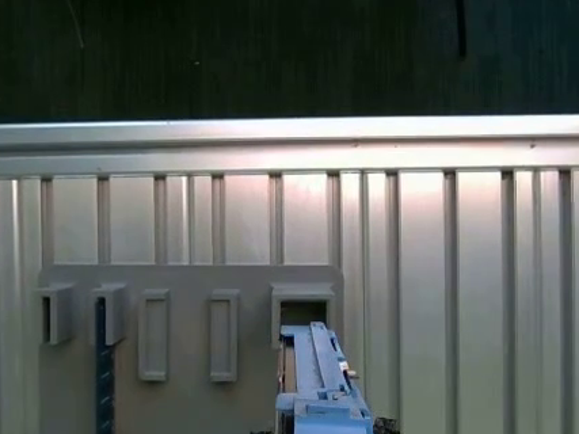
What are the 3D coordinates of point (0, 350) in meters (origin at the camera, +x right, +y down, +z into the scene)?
(-0.200, 0.092, 0.365)

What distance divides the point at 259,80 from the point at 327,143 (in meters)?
0.870

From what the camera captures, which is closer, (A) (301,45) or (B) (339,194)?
(B) (339,194)

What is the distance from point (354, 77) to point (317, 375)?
1079 mm

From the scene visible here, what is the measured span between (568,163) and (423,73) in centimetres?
88.1

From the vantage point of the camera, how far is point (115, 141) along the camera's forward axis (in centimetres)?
36.6

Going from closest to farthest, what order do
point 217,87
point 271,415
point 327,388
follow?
1. point 327,388
2. point 271,415
3. point 217,87

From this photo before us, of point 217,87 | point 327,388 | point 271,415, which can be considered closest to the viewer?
point 327,388

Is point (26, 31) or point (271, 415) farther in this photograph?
point (26, 31)

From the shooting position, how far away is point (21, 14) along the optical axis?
120.6 cm

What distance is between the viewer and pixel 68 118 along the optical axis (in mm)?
1200

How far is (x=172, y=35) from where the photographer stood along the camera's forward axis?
3.939ft

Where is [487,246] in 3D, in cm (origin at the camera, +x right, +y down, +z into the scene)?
(13.6, 2.0, 36.7)

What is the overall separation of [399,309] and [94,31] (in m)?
1.093

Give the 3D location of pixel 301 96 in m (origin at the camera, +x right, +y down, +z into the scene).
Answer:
(0.027, -0.265, 1.195)

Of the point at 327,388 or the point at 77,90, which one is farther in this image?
the point at 77,90

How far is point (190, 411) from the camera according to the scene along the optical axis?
0.355 metres

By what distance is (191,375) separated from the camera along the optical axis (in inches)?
13.98

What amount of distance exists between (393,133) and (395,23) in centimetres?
92.4

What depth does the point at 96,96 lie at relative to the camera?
1.200m

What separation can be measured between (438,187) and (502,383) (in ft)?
0.464

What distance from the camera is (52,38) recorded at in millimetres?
1204

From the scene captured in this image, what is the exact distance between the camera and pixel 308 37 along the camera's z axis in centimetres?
119.7
